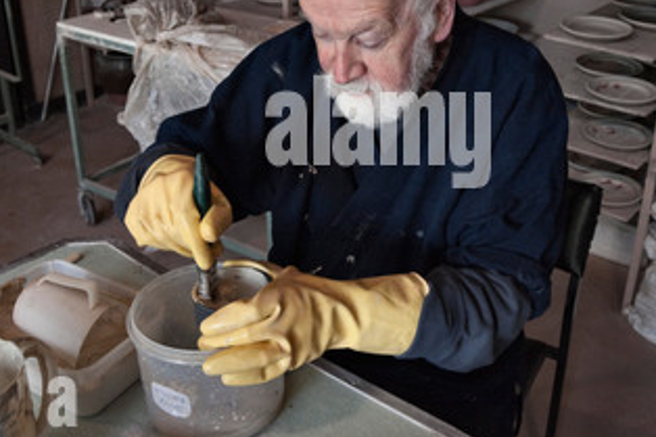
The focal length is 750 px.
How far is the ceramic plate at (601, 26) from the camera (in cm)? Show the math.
Edges: (561, 23), (633, 33)
Physical span ≈ 26.0 cm
Span in pixels = √((633 − 561)² + (33 − 23)²) = 73 px
Depth = focal length × physical span / span in pixels = 750 × 26.0 / 73 = 267.1 cm
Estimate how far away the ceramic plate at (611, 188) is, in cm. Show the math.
Edges: (569, 176), (642, 190)
Physical span ≈ 28.3 cm
Span in pixels = √((642 − 569)² + (190 − 176)²) = 74 px
Depth = focal length × physical span / span in pixels = 750 × 28.3 / 74 = 286.8 cm
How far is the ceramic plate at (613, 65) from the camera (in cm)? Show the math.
Edges: (574, 61), (643, 65)
Physical span ≈ 26.6 cm
Span in pixels = √((643 − 574)² + (65 − 61)²) = 69 px
Depth = focal length × physical span / span in pixels = 750 × 26.6 / 69 = 289.1 cm
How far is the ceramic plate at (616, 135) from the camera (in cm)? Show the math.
Edges: (581, 129), (651, 139)
Physical span ≈ 26.2 cm
Span in pixels = √((651 − 581)² + (139 − 129)²) = 71 px
Depth = focal length × physical span / span in pixels = 750 × 26.2 / 71 = 276.8 cm
